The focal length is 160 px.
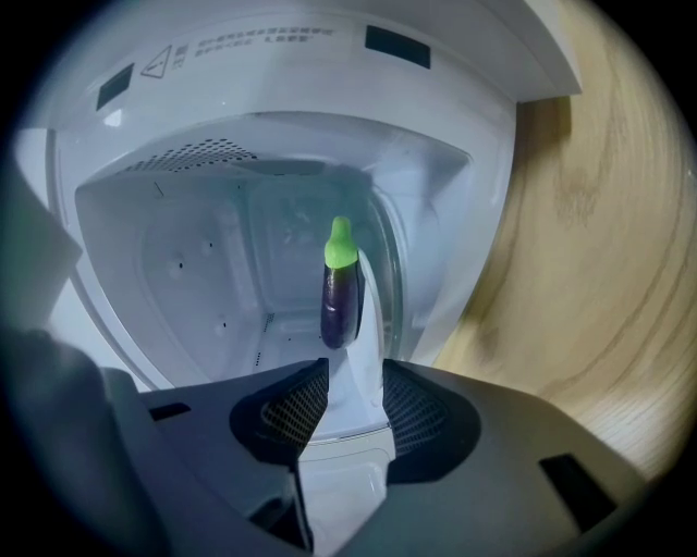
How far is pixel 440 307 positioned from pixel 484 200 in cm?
6.2

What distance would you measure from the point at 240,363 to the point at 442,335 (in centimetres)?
28.2

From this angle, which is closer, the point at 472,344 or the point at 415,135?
the point at 415,135

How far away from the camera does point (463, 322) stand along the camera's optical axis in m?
0.116

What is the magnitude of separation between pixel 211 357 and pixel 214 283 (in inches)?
3.89

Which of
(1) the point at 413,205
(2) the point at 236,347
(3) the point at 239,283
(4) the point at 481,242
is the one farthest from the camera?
(3) the point at 239,283

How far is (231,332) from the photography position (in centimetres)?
21.9

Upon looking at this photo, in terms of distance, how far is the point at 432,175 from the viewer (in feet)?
0.240

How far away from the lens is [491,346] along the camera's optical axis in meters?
0.089

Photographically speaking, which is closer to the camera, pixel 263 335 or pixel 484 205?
pixel 484 205

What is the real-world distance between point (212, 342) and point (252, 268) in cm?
14.9

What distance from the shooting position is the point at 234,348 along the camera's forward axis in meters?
0.217

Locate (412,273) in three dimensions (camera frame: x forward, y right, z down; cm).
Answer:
(10.3, 4.0, -0.3)

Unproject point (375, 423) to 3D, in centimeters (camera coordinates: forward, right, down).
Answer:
(17.8, 3.3, 19.7)

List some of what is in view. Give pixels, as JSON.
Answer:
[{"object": "glass plate", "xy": [387, 273]}, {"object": "eggplant", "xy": [340, 299]}]

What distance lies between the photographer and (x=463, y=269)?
0.255 feet

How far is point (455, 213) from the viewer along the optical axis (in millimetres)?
67

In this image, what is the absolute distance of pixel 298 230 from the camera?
0.275 meters
